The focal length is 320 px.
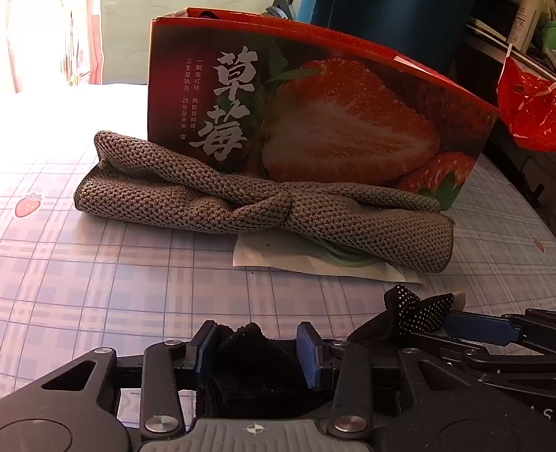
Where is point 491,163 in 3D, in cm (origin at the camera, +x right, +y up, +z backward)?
(43.8, 13.7, -53.7)

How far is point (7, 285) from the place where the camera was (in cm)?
15.1

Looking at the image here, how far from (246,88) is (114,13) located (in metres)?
1.865

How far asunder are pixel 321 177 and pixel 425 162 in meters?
0.102

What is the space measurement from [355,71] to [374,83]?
0.72 inches

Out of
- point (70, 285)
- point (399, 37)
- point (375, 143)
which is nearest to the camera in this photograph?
point (70, 285)

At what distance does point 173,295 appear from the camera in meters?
0.182

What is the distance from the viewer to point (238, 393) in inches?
4.88

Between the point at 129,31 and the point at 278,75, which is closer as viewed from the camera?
the point at 278,75

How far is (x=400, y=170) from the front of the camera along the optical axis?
273 millimetres

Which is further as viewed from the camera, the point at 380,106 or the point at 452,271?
the point at 452,271

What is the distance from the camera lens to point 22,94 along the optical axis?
37.6 centimetres

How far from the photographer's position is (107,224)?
0.211m

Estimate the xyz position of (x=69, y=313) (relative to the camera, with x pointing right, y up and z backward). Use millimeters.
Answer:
(-123, -50, -153)

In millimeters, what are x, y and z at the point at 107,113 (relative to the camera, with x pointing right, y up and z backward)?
(-212, 148, -343)

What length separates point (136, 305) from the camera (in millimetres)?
171

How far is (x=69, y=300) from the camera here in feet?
0.523

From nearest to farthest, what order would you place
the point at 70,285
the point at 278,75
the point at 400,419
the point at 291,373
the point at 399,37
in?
the point at 400,419, the point at 291,373, the point at 70,285, the point at 278,75, the point at 399,37

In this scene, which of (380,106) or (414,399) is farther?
(380,106)

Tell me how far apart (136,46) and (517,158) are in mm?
1975

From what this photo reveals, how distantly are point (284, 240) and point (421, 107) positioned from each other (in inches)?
6.23

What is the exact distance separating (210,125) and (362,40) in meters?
0.306

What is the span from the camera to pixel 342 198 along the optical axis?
22.0cm
